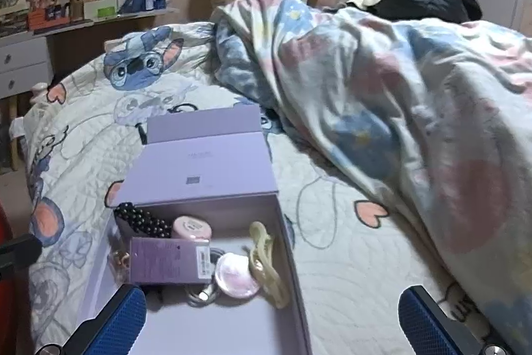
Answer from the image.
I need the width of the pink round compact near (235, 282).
4 cm
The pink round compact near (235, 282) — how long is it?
6 cm
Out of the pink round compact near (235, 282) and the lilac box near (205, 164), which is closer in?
The pink round compact
